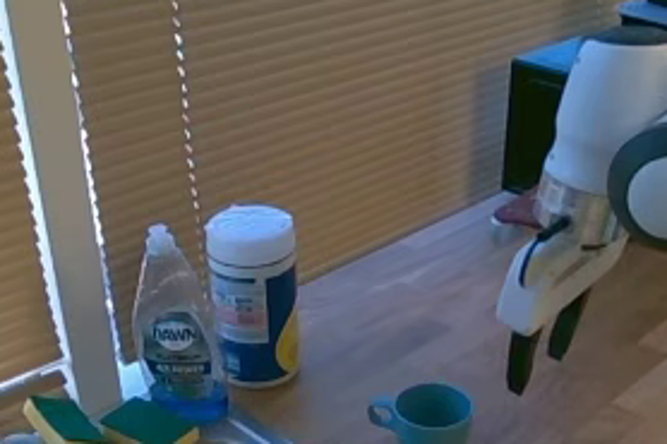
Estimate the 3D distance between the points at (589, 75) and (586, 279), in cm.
21.3
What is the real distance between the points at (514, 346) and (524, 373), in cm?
3.0
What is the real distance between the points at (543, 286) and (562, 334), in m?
0.175
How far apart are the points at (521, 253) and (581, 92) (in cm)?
14.2
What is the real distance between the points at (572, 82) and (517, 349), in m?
0.253
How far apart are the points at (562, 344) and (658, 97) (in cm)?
30.0
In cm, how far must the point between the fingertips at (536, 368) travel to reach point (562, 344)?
4.3
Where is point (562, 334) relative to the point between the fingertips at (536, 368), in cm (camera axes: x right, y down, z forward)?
3.0, -3.4, 1.3
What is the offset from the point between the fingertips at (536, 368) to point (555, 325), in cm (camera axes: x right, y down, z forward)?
2.3, -4.4, 1.4
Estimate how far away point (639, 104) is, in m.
0.781
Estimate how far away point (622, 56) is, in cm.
76.9
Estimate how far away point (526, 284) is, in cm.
83.4
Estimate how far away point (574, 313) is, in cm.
97.6
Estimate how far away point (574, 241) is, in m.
0.856
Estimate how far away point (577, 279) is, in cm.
90.1
